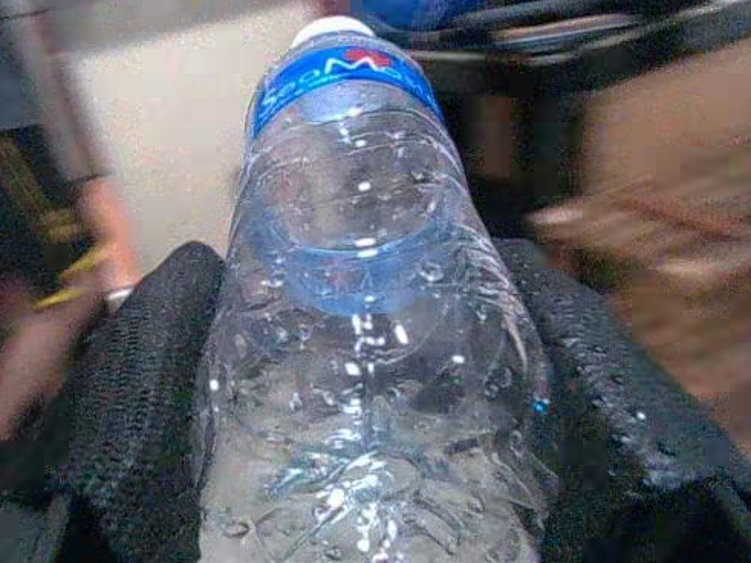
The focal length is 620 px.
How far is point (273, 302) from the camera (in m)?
0.076
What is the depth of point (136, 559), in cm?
6.1
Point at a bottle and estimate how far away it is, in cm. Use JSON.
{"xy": [372, 415], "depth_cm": 6.9}
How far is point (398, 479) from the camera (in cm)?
6.8
